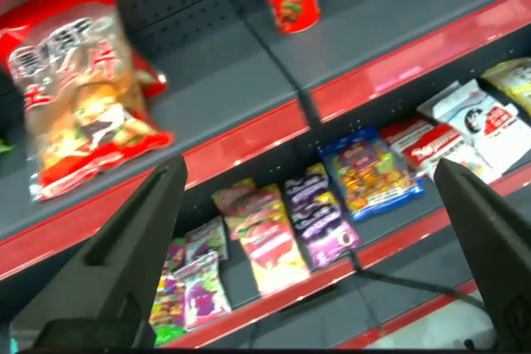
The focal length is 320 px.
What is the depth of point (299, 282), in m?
0.688
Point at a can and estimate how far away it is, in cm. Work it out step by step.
Position in the image: (305, 18)
Opposite edges: (274, 17), (320, 17)
Span in the image = 320 - 274 = 46 px
Physical span ≈ 6.7 cm
Distance = focal length × physical span / span in the image = 320 × 6.7 / 46 = 46.6 cm
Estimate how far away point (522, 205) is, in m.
1.041
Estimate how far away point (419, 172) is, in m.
0.745
